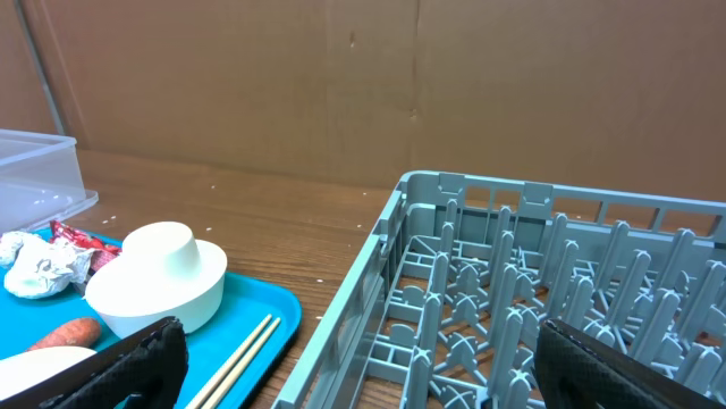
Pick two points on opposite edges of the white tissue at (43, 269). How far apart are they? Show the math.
Physical size ~ 5.6 cm
Edge pixels: (40, 296), (47, 242)
Size in the image = sqrt((47 - 40)**2 + (296 - 242)**2) = 54 px
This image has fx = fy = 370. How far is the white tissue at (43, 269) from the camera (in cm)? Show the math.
Depth = focal length * physical size / size in the image = 370 * 5.6 / 54 = 38.4 cm
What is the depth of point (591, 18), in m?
0.460
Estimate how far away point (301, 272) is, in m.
0.433
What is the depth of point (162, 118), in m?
0.745
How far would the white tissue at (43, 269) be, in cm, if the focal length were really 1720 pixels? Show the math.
Depth = focal length * physical size / size in the image = 1720 * 5.6 / 54 = 178.4 cm
